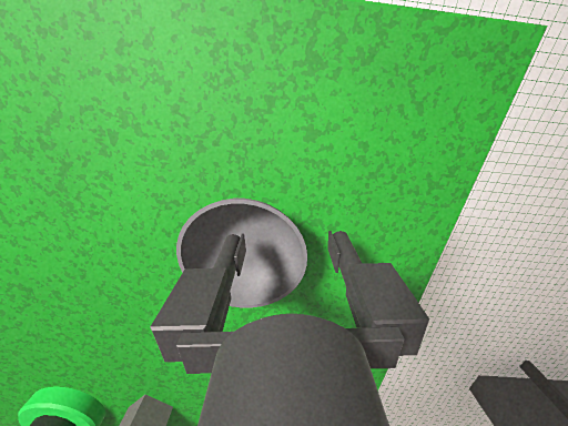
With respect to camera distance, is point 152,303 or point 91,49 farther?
point 152,303

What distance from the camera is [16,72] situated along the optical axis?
14.3 centimetres

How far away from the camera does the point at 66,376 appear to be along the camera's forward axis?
0.27 m

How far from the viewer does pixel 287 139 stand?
161 mm

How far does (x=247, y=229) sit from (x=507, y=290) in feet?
6.16

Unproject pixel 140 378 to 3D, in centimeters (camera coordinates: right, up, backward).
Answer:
(-17.4, -20.1, -27.4)

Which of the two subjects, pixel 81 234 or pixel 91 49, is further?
pixel 81 234

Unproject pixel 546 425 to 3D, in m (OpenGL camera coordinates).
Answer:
(1.687, -1.366, -1.452)

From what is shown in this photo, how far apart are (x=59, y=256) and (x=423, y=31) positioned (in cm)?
32.6

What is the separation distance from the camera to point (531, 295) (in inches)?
54.63

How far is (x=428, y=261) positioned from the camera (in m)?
0.20

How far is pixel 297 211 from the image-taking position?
0.18m

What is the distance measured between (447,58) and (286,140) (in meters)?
0.11

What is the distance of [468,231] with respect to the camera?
3.937ft

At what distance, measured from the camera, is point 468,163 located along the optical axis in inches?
6.63

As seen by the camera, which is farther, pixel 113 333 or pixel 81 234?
pixel 113 333

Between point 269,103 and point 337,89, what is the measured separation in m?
0.05
